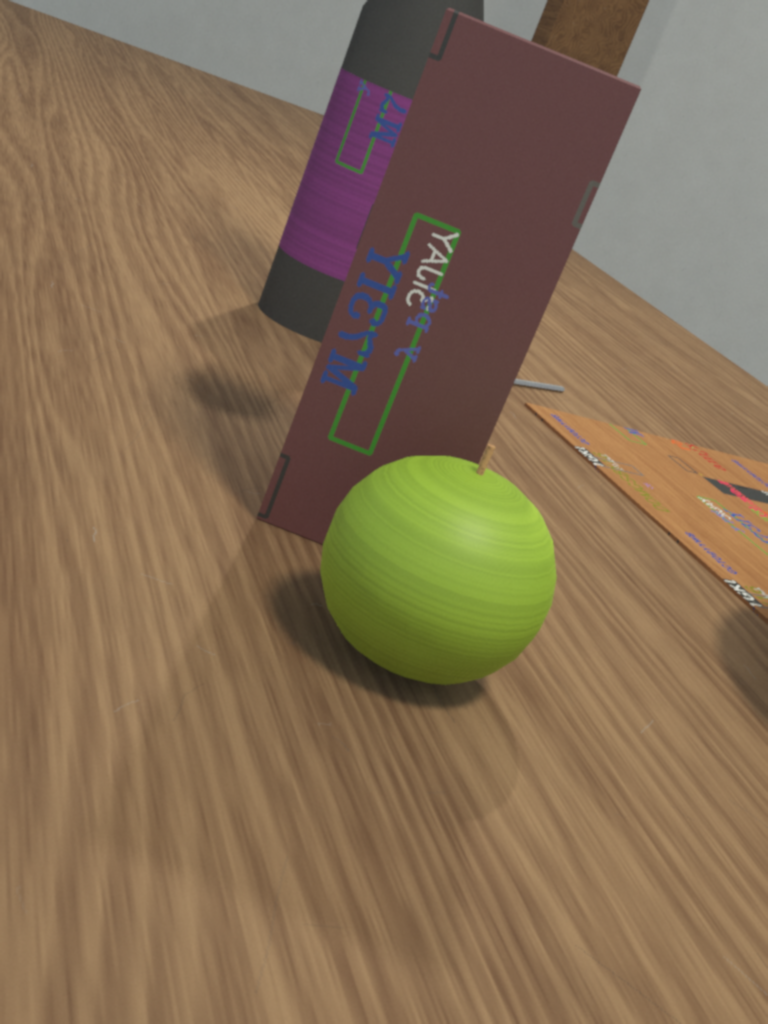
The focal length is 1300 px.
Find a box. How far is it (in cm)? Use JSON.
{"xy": [450, 264], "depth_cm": 46.6}
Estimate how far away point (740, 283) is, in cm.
322.6
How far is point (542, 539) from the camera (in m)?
0.41
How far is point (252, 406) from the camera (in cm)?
62.9
